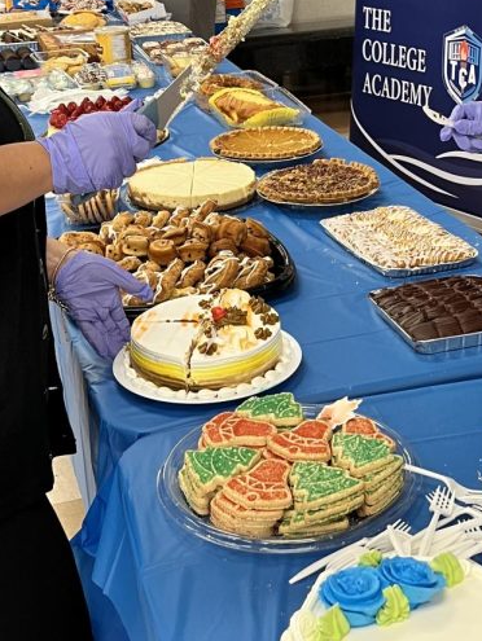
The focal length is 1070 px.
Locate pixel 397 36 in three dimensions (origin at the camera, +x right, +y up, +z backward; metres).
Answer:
(0.65, 1.19, -4.37)

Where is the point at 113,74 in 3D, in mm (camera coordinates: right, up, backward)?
(-419, 816, -3522)

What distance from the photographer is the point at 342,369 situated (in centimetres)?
168

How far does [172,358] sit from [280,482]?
1.35 feet

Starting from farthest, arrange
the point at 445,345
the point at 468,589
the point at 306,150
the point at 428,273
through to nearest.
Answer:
1. the point at 306,150
2. the point at 428,273
3. the point at 445,345
4. the point at 468,589

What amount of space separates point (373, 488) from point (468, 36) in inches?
122

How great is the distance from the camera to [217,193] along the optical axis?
233cm

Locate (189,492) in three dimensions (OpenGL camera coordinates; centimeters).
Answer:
(-6, -21, -134)

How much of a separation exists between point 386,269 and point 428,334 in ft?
1.01

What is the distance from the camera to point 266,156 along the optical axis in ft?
8.64

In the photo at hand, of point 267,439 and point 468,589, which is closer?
point 468,589

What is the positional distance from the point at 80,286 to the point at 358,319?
48 centimetres

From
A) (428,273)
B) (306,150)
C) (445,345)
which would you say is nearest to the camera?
(445,345)

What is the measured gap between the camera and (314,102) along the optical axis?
6.66 m

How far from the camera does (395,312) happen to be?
5.88 feet

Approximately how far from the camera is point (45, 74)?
3645 mm

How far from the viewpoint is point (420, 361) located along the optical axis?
1.69 meters

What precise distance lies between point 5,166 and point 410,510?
635 millimetres

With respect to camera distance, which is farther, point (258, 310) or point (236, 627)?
point (258, 310)

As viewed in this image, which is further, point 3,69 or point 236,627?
point 3,69

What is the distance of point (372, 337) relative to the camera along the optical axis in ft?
5.85

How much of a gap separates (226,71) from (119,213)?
57.4 inches

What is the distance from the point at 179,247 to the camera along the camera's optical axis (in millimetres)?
2047
